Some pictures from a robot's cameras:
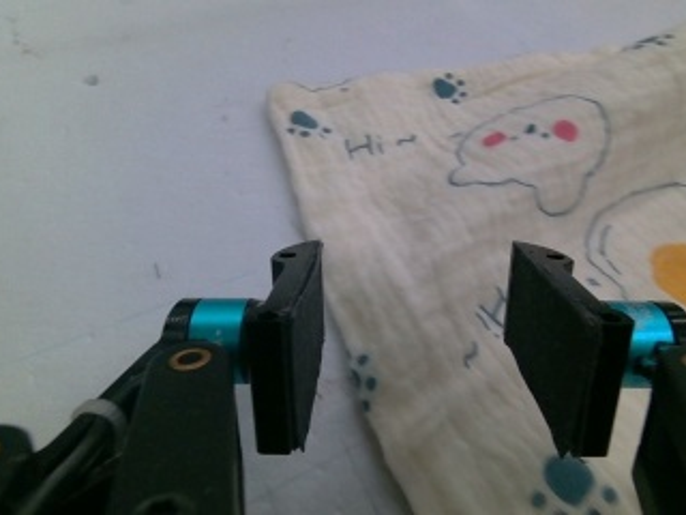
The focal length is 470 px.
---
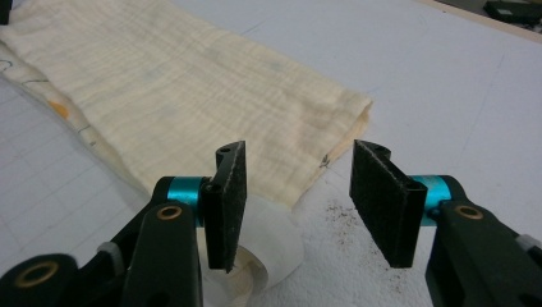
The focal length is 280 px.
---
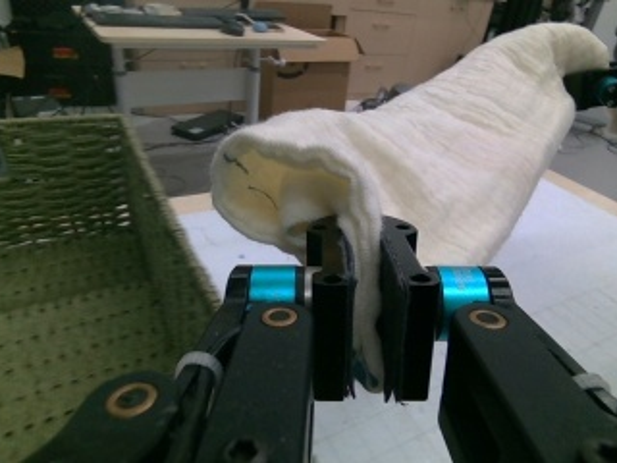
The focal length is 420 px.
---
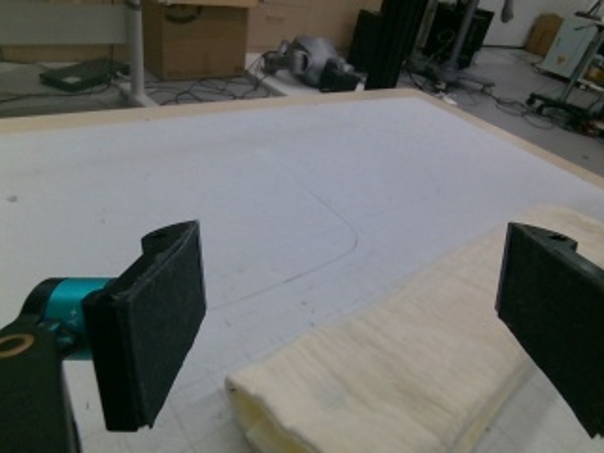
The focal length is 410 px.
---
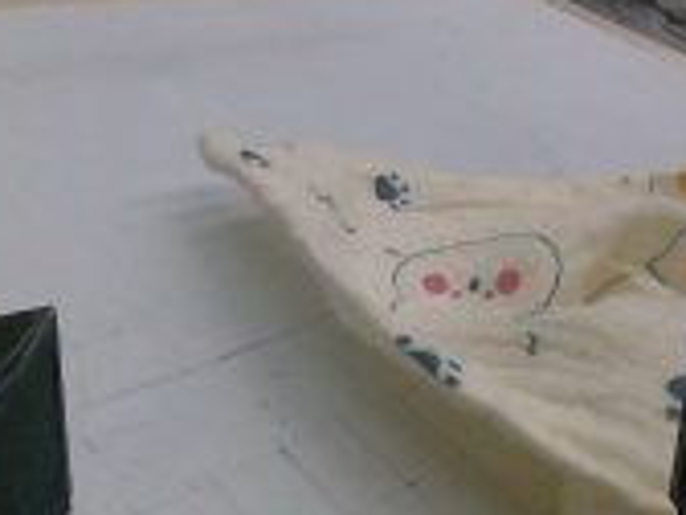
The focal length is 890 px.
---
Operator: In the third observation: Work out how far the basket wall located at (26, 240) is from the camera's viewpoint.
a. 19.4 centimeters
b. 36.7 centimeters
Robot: b. 36.7 centimeters
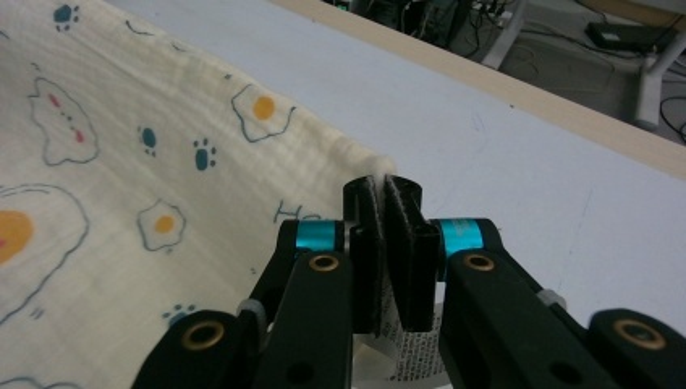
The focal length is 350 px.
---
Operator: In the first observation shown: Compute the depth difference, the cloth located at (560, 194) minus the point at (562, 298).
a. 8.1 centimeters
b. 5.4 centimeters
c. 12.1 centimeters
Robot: a. 8.1 centimeters
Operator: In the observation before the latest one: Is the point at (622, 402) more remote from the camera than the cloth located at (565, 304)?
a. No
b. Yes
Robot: a. No
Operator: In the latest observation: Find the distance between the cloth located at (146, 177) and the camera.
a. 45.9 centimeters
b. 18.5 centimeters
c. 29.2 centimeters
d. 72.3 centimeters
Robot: b. 18.5 centimeters
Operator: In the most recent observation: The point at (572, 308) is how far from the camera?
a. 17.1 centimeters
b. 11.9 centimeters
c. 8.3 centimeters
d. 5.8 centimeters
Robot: a. 17.1 centimeters
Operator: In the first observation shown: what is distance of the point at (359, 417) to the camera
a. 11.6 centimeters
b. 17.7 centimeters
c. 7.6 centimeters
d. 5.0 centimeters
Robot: a. 11.6 centimeters
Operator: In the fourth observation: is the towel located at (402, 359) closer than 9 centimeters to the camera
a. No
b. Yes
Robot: a. No
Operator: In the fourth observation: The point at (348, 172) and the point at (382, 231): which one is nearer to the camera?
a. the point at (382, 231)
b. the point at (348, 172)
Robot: a. the point at (382, 231)
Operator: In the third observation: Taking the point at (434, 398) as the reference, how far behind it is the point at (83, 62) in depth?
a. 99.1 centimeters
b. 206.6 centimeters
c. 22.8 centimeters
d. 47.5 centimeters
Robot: b. 206.6 centimeters
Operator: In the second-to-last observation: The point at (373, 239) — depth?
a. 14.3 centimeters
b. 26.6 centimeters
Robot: b. 26.6 centimeters
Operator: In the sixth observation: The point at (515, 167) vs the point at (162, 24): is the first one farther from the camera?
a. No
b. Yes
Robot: a. No
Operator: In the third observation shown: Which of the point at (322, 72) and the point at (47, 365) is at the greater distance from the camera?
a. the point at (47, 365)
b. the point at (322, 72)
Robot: b. the point at (322, 72)
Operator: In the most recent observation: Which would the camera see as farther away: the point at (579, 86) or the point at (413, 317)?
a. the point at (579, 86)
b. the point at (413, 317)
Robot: a. the point at (579, 86)
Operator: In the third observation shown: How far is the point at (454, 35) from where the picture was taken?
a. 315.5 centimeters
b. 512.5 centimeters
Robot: a. 315.5 centimeters
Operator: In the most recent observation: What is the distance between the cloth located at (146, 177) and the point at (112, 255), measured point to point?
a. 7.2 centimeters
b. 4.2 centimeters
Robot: b. 4.2 centimeters
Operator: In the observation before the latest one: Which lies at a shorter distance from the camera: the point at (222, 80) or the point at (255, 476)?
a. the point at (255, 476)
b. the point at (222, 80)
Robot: a. the point at (255, 476)
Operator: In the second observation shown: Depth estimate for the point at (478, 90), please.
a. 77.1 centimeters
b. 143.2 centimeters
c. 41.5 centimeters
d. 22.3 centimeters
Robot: d. 22.3 centimeters
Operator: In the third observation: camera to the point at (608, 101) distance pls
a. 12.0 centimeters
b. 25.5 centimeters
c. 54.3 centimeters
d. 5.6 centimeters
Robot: b. 25.5 centimeters
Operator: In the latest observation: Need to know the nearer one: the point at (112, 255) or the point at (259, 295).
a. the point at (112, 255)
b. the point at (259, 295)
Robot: b. the point at (259, 295)
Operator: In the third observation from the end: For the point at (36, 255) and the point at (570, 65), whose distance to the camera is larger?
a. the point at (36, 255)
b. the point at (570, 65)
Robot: b. the point at (570, 65)
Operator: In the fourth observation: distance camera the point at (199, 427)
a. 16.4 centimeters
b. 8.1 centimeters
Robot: a. 16.4 centimeters
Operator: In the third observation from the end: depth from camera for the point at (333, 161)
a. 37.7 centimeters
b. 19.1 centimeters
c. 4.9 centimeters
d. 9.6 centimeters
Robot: a. 37.7 centimeters
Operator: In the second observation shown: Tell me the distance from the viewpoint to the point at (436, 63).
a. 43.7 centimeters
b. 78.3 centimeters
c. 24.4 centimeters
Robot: c. 24.4 centimeters
